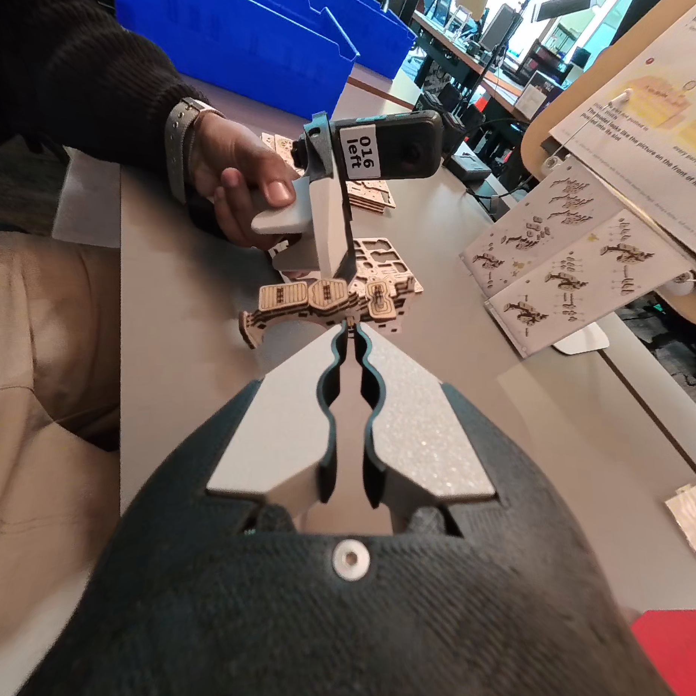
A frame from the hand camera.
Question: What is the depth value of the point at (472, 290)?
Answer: I'd estimate 41.0 cm.

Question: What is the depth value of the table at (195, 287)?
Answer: I'd estimate 24.3 cm.

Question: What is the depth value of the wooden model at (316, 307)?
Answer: I'd estimate 14.4 cm.

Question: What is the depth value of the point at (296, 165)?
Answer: I'd estimate 27.2 cm.

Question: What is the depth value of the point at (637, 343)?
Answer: I'd estimate 53.3 cm.

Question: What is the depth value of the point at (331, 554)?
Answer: I'd estimate 5.0 cm.

